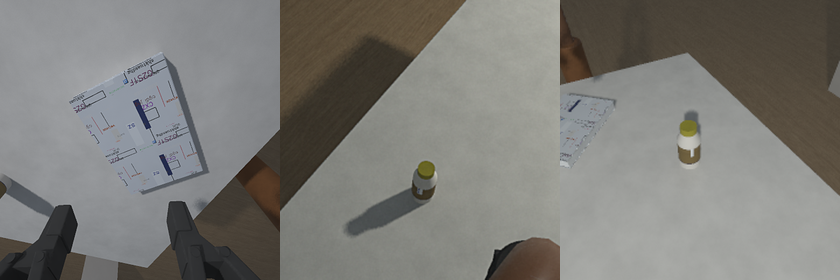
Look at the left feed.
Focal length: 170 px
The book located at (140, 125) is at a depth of 0.24 meters.
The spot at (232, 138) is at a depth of 0.28 meters.
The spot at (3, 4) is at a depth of 0.18 meters.
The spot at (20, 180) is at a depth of 0.31 meters.
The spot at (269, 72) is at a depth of 0.23 meters.
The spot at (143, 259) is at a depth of 0.46 meters.
